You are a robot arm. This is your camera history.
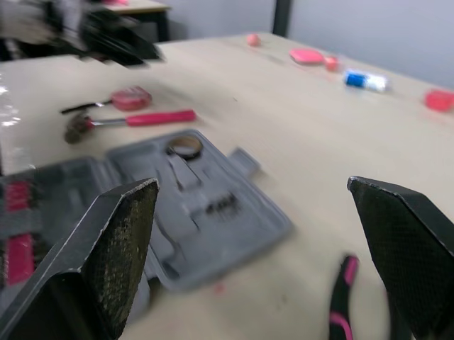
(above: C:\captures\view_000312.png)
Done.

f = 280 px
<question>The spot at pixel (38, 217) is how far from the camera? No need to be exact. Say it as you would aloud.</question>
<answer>Twenty-five centimetres.</answer>
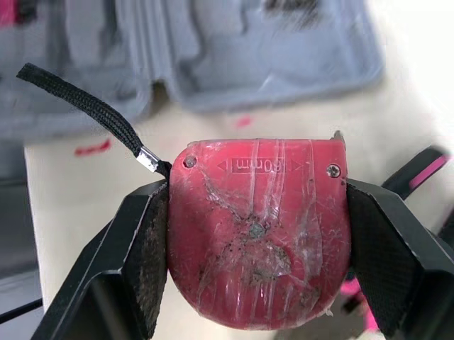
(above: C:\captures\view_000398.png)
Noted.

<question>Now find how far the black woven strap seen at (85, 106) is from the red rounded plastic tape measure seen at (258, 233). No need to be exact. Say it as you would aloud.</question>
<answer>Seven centimetres.</answer>
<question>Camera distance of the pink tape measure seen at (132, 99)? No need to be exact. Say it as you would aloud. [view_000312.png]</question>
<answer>Forty-three centimetres.</answer>
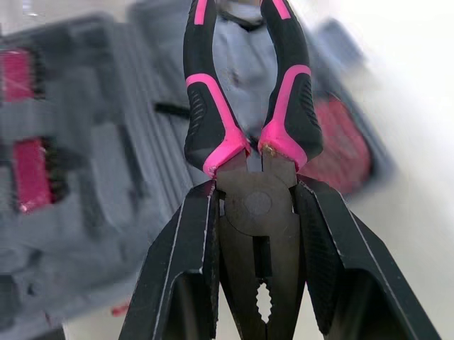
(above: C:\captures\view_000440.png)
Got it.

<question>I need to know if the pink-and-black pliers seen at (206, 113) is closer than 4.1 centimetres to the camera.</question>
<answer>No.</answer>
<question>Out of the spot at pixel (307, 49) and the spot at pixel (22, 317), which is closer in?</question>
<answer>The spot at pixel (307, 49).</answer>
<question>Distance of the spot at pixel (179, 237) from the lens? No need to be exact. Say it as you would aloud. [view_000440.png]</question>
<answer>Six centimetres.</answer>
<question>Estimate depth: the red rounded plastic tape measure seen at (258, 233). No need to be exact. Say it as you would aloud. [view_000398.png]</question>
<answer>Eight centimetres.</answer>
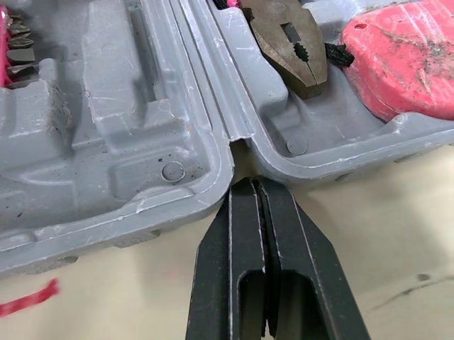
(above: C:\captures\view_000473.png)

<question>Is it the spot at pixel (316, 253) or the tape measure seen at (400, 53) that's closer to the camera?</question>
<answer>The spot at pixel (316, 253).</answer>
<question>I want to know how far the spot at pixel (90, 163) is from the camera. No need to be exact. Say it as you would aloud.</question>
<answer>Nine centimetres.</answer>
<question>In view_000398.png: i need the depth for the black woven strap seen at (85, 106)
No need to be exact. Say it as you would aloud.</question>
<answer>Nine centimetres.</answer>
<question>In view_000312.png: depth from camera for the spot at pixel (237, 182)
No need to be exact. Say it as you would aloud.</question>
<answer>Twenty-nine centimetres.</answer>
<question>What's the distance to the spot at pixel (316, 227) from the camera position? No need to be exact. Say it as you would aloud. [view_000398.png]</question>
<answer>Eight centimetres.</answer>
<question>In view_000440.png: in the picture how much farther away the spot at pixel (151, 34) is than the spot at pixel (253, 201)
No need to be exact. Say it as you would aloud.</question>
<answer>Twelve centimetres.</answer>
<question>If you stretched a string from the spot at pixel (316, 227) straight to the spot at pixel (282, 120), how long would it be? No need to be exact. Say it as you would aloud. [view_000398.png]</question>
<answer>Nine centimetres.</answer>
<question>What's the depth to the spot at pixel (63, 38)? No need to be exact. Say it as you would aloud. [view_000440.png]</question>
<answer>Twenty centimetres.</answer>
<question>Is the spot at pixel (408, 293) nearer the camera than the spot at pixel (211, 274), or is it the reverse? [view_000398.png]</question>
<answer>The spot at pixel (408, 293).</answer>
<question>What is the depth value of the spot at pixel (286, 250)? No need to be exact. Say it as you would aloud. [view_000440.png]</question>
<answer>Eight centimetres.</answer>
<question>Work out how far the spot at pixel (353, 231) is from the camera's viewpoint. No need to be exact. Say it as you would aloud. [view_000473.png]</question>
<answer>Ten centimetres.</answer>
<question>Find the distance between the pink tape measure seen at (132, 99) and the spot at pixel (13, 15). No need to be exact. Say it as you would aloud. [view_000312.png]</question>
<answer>Seventeen centimetres.</answer>
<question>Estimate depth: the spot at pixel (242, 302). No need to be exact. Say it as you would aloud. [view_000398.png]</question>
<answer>Eight centimetres.</answer>
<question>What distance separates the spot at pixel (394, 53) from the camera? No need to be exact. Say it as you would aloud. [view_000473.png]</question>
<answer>Ten centimetres.</answer>
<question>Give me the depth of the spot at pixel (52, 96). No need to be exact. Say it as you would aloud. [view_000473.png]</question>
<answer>Ten centimetres.</answer>
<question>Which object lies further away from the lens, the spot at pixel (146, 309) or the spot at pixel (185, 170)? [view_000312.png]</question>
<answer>The spot at pixel (185, 170).</answer>
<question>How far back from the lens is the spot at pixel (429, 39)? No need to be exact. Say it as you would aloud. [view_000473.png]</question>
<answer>Eleven centimetres.</answer>
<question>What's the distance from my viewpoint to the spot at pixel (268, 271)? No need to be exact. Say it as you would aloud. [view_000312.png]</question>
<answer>Twenty-two centimetres.</answer>
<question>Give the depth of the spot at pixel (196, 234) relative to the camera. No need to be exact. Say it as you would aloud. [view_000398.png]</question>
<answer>Eight centimetres.</answer>
